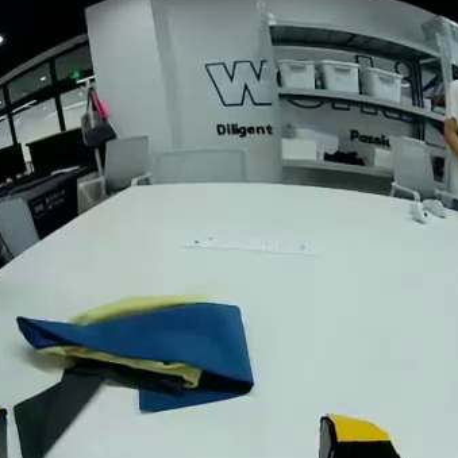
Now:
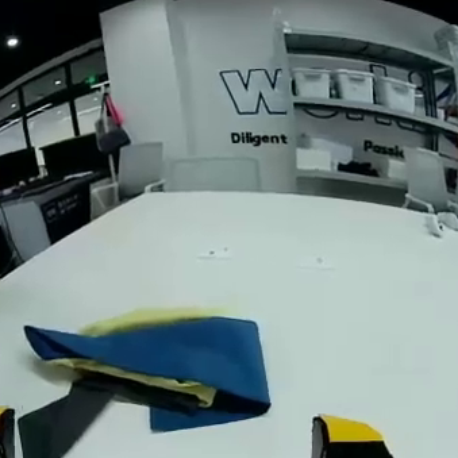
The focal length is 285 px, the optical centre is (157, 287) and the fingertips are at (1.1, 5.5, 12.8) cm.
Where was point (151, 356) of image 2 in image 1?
[139, 341]
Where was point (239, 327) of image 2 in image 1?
[222, 311]
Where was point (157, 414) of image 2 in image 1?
[145, 395]
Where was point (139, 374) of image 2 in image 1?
[128, 359]
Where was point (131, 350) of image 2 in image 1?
[120, 336]
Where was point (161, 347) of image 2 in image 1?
[148, 333]
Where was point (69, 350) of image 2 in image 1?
[61, 338]
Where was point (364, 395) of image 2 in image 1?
[348, 376]
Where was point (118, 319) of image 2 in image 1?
[107, 307]
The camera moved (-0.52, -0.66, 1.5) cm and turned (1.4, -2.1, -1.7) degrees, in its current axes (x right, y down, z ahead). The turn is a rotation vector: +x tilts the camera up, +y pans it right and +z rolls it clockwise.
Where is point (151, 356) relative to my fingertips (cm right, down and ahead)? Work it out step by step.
Same point in image 1: (139, 341)
Lens distortion: small
Without the rotation = (139, 341) rotated by (-1.4, 2.1, 1.7) degrees = (148, 348)
Shift in y = 348 − 356 = -8 px, too small to triangulate
Depth ≈ 30.6 cm
Right of the camera ≈ -0.7 cm
Down from the camera ≈ 7.6 cm
From the fingertips = (right, down, depth) − fingertips = (-0.7, 7.6, 30.6) − (1.1, 5.5, 12.8) = (-1.8, 2.1, 17.8) cm
Is that point where the fingertips would close? no
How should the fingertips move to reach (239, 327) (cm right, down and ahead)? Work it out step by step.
Same point in image 1: (222, 311)
Lens distortion: small
Without the rotation = (222, 311) rotated by (-1.4, 2.1, 1.7) degrees = (232, 320)
Shift in x = 232 − 239 = -7 px, too small to triangulate
Depth ≈ 32.9 cm
Right of the camera ≈ 9.8 cm
Down from the camera ≈ 4.8 cm
From the fingertips = (right, down, depth) − fingertips = (9.8, 4.8, 32.9) − (1.1, 5.5, 12.8) = (8.7, -0.7, 20.1) cm
Is that point where the fingertips would close? no
